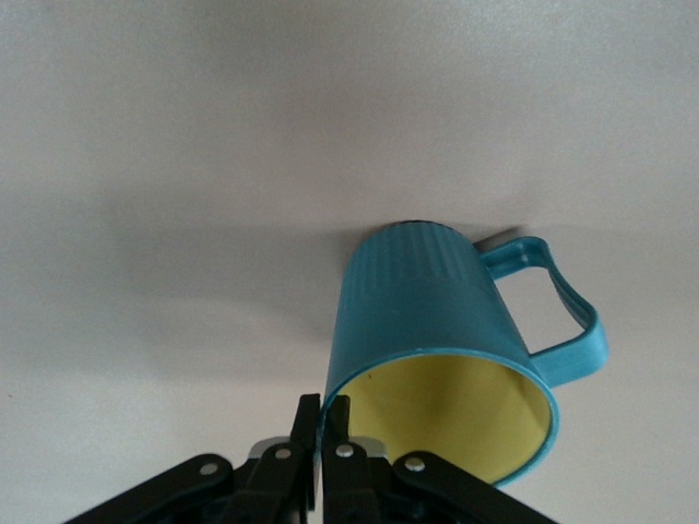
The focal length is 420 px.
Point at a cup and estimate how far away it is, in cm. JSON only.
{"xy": [438, 373], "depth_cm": 21.2}
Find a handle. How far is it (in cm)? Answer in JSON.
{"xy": [569, 360], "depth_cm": 16.3}
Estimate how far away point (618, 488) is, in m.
0.315
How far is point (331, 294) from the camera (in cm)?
23.2
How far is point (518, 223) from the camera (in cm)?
20.4
